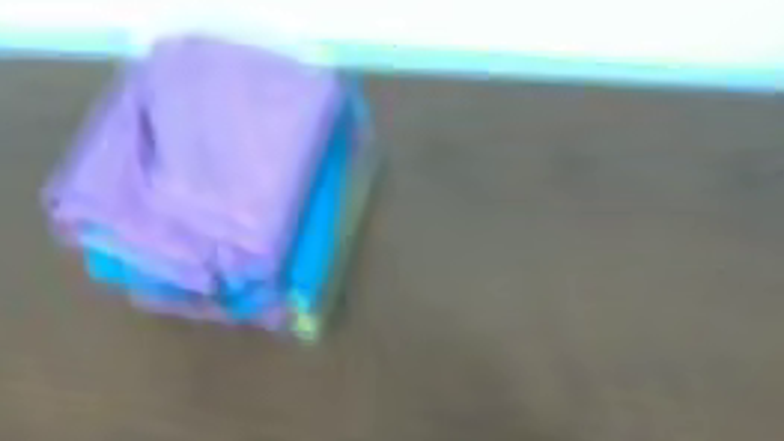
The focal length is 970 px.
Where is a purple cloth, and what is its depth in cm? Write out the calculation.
Pixel: (183, 183)
Opposite edges: (93, 118), (305, 197)
Size in pixels = sqrt((305 - 93)**2 + (197 - 118)**2) = 226 px
True size ~ 11.6 cm
Depth = focal length * true size / size in pixels = 970 * 11.6 / 226 = 49.8 cm
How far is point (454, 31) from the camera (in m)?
0.741
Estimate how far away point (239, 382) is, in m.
0.512
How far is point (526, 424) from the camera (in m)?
0.483
